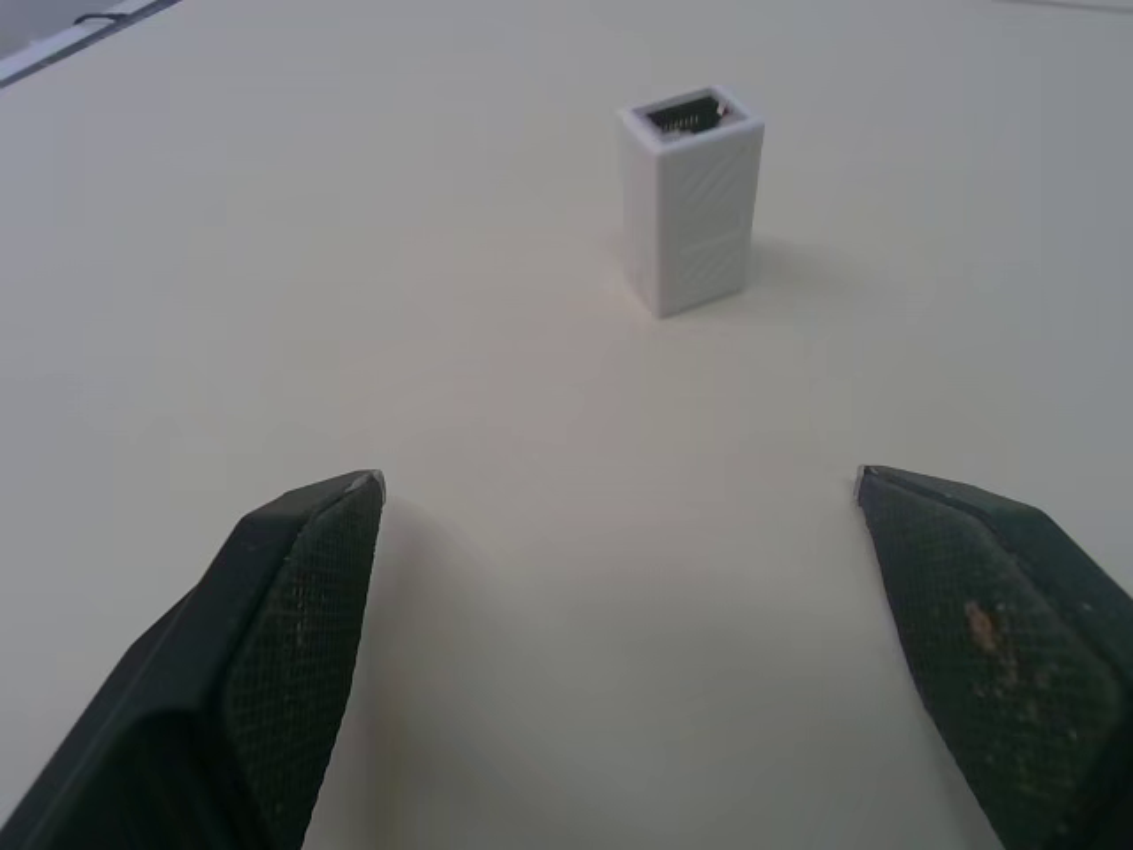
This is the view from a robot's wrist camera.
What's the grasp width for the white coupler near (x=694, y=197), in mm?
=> 24
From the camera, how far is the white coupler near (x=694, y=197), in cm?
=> 11.7
